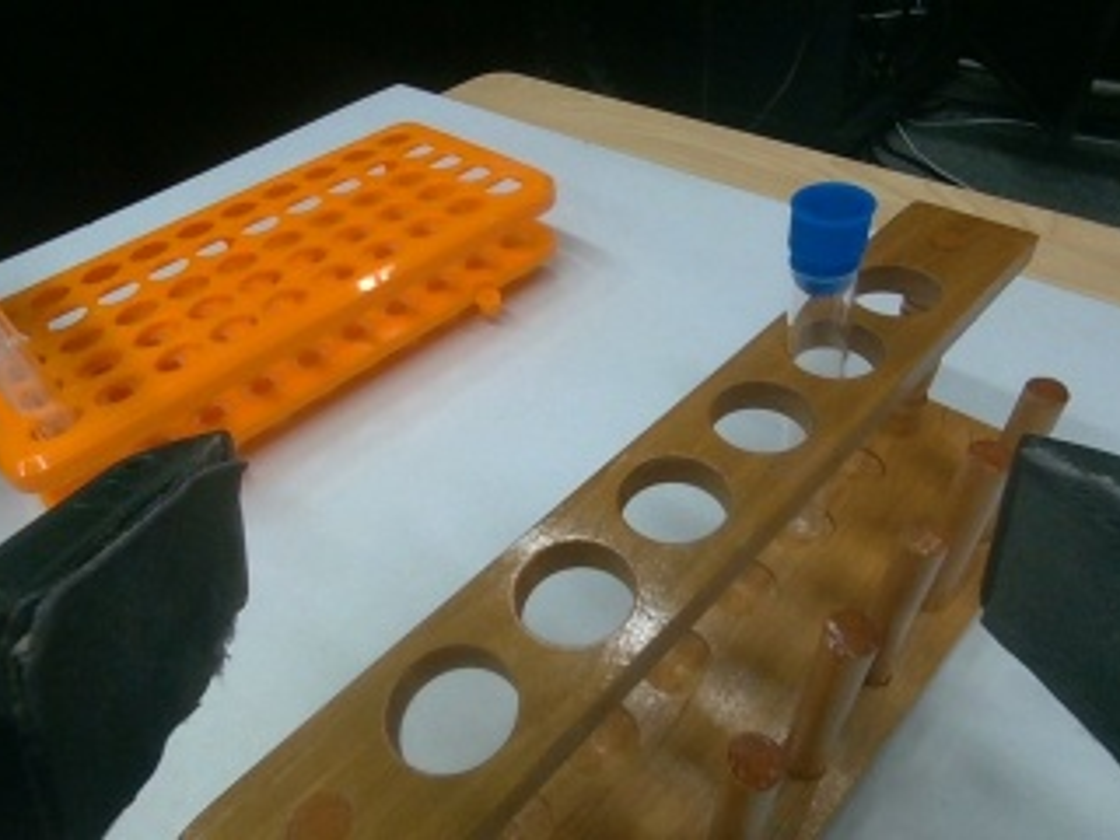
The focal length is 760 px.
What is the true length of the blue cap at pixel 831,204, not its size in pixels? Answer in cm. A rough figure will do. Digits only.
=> 2
